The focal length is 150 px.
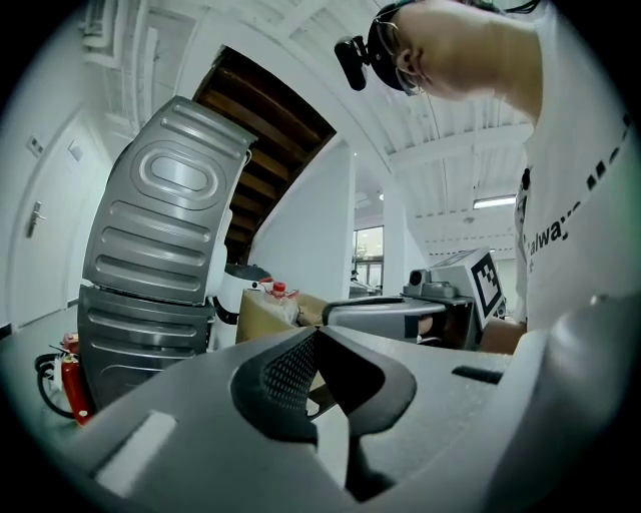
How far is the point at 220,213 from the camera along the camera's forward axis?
0.54 metres

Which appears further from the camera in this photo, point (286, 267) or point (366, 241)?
point (366, 241)

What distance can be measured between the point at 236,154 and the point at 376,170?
1.61m

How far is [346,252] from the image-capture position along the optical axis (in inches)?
43.27

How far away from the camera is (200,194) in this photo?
472 millimetres

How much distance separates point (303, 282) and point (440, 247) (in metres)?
5.65

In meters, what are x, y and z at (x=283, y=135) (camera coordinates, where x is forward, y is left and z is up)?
(1.289, 0.370, 1.204)

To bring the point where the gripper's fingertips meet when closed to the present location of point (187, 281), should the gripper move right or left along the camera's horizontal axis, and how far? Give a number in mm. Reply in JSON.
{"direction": "left", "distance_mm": 480}

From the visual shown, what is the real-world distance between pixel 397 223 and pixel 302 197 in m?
1.19

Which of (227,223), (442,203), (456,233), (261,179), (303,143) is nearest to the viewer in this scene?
(227,223)

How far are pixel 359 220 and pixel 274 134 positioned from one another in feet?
10.08

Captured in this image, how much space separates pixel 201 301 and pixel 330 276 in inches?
32.83

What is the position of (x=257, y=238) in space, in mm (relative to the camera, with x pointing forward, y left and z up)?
(2194, 948, 224)

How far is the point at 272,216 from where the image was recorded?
1994mm

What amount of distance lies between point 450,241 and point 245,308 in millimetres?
6179

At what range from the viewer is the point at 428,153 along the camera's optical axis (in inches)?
52.02

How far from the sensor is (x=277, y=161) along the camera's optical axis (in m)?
1.53

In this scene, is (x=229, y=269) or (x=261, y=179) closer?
(x=229, y=269)

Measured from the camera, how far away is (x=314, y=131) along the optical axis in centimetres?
130.8

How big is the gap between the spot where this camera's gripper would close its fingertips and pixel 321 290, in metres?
1.06

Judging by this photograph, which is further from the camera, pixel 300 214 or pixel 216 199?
pixel 300 214

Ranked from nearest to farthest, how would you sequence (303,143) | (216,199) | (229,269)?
(216,199) → (229,269) → (303,143)

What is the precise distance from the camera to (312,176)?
1636 millimetres

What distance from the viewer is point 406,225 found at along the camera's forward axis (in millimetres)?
1809

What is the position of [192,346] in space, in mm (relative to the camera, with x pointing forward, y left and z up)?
(410, 475, -345)

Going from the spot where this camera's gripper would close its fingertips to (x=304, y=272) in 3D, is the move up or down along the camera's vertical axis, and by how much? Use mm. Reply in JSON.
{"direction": "down", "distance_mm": 109}

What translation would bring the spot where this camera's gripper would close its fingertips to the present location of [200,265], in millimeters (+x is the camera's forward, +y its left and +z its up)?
(363, 449, 11)
